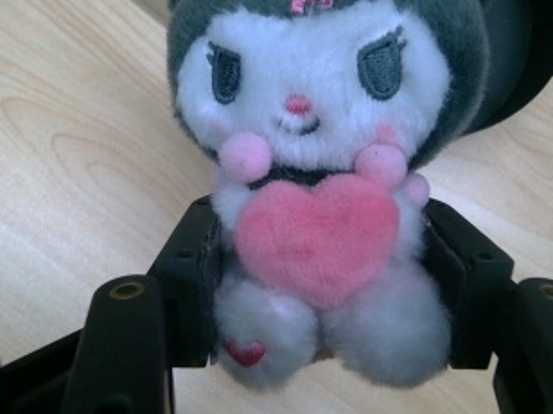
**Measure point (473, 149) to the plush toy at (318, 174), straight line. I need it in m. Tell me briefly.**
Roughly 0.174m.

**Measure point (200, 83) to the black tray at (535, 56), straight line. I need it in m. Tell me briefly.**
Roughly 0.210m.

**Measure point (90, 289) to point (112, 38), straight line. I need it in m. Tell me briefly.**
Roughly 0.124m.

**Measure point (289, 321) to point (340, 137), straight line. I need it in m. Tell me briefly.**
Roughly 0.033m.

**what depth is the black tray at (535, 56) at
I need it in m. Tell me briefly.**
Around 0.204m.

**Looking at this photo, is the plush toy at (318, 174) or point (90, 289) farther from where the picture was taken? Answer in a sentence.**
My answer is point (90, 289).

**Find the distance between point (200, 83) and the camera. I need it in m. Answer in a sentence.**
It's 0.072m away.

